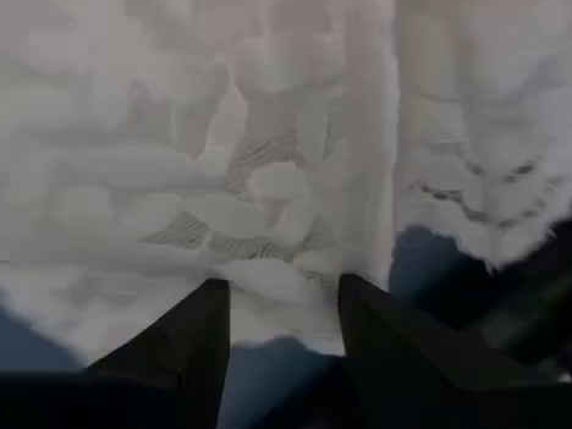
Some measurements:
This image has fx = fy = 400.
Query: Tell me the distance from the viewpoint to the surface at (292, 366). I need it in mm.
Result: 180 mm.
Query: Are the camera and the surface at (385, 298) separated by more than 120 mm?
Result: No.
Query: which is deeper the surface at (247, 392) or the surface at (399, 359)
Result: The surface at (247, 392).
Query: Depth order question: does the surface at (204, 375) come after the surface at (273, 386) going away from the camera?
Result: No.
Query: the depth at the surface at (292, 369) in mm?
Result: 181 mm.
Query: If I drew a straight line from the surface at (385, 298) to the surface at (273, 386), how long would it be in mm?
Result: 117 mm.
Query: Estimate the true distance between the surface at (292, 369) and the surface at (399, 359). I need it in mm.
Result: 117 mm.
